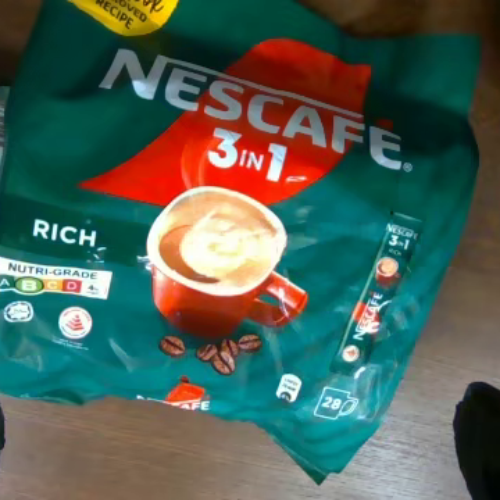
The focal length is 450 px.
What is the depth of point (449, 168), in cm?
19.3
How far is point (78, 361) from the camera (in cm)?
21.3
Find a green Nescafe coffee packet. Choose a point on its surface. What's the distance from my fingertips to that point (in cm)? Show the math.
Where the fingertips would meet: pixel (234, 410), depth ≈ 9.5 cm
Green Nescafe coffee packet: pixel (242, 164), depth ≈ 18.0 cm
Forward = object depth - fingertip depth = 18.0 - 9.5 = 8.5 cm
Right of the fingertips ≈ 0.2 cm
Down from the fingertips ≈ -6.8 cm
Total distance = √(forward² + right² + down²) = √(8.5² + 0.2² + (-6.8)²) = 10.9 cm
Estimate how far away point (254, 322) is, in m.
0.21
